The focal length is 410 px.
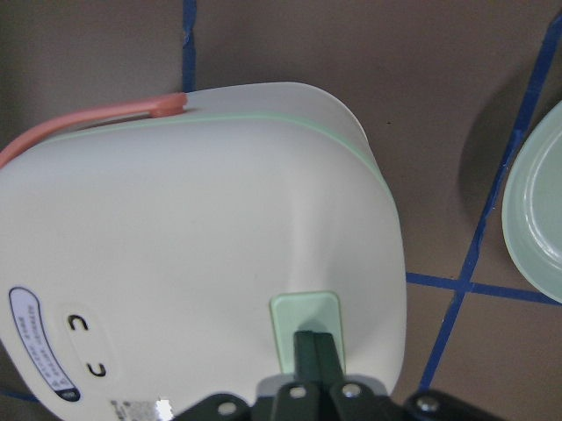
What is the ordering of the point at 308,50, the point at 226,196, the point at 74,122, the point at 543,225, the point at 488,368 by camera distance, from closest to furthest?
the point at 226,196
the point at 74,122
the point at 308,50
the point at 543,225
the point at 488,368

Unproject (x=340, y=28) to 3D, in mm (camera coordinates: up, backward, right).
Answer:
(123, -277, 37)

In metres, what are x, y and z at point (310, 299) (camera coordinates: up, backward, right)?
(-0.034, -0.148, 0.009)

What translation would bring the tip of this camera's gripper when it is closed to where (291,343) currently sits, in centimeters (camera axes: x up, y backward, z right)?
(0.7, 0.2, -0.9)

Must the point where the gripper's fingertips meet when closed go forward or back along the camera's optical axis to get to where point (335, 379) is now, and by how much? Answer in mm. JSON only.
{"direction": "back", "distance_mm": 37}

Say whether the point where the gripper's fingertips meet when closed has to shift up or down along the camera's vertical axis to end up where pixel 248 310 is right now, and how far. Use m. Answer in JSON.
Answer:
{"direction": "up", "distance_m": 0.021}

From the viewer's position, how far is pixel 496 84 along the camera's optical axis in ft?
0.92

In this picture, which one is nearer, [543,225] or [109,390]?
[109,390]

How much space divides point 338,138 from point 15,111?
1.002ft

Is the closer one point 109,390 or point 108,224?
point 108,224

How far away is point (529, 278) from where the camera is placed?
12.21 inches

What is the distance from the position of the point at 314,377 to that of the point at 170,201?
74mm

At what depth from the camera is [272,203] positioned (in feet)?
0.45

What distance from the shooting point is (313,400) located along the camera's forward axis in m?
0.11

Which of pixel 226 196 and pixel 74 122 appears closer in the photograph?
pixel 226 196

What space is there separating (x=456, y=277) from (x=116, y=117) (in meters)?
0.30

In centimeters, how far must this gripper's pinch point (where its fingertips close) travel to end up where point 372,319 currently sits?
2.8

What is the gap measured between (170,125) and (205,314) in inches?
2.85

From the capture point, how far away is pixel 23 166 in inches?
5.87

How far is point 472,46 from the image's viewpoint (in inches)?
10.73

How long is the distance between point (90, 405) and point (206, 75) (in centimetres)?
22.4

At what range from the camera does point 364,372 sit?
0.16 m

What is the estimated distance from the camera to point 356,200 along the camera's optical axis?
0.14 metres

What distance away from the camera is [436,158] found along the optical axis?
0.31 metres

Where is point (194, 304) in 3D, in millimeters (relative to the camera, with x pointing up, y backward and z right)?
(-37, -154, -35)

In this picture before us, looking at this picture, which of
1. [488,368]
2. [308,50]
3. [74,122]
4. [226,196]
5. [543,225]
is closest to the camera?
[226,196]

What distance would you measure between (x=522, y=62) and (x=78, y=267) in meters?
0.29
